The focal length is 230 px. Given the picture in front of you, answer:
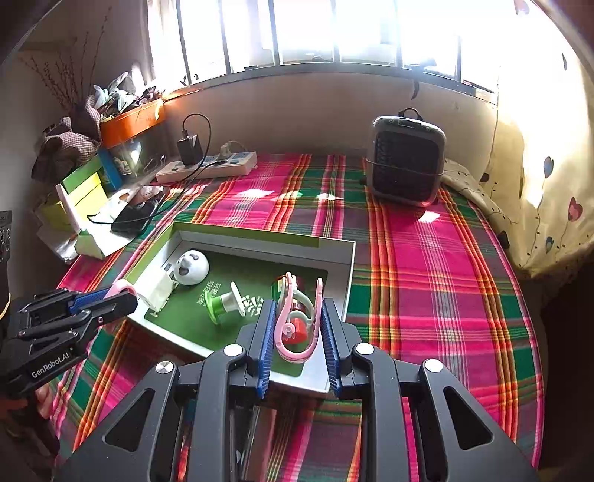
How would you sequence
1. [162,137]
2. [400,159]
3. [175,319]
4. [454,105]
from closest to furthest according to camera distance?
[175,319], [400,159], [454,105], [162,137]

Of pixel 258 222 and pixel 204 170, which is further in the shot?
pixel 204 170

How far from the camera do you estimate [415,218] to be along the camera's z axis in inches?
11.99

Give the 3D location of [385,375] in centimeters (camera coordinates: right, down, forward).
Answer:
(3.0, 4.2, 6.3)

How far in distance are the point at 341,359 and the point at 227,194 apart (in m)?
0.372

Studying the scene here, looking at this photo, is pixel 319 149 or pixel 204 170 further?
pixel 319 149

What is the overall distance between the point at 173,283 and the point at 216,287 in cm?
6.1

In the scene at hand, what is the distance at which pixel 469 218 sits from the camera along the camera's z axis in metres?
0.299

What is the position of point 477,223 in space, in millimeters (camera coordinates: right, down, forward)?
(302, -42, 288)

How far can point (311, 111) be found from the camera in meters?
0.458

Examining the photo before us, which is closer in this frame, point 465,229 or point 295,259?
point 295,259

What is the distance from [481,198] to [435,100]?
232 millimetres

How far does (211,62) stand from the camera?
436mm

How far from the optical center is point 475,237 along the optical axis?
0.266 meters

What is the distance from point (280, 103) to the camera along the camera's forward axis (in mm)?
464

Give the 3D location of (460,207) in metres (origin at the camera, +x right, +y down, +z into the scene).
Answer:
(0.290, -0.073, 0.321)

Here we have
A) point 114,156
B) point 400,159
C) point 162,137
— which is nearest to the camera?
point 400,159

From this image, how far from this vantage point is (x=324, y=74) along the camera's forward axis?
0.393 meters

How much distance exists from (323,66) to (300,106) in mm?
116

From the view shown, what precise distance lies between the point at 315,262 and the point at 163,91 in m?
0.676

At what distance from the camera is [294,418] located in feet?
0.467

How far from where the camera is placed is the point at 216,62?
43.4cm

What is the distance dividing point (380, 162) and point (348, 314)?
0.727ft
